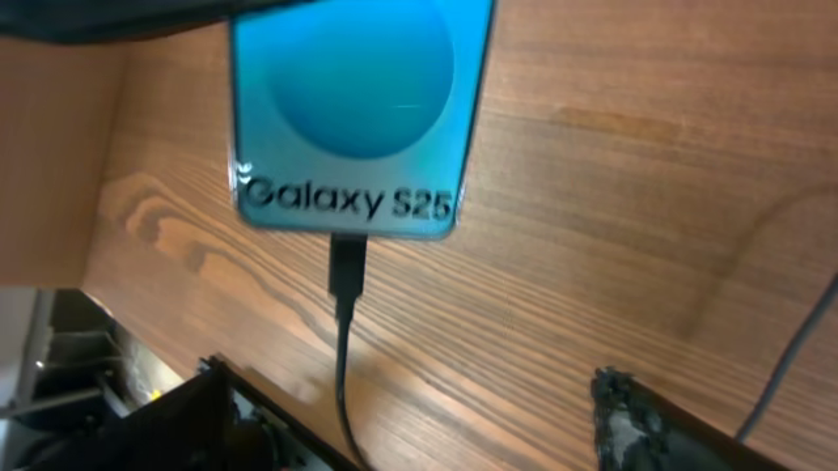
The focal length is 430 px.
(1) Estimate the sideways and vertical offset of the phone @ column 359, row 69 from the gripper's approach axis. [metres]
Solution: It's 0.015 metres left and 0.064 metres up in the gripper's frame.
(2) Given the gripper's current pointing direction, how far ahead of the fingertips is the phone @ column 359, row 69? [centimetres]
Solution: About 5.1 centimetres.
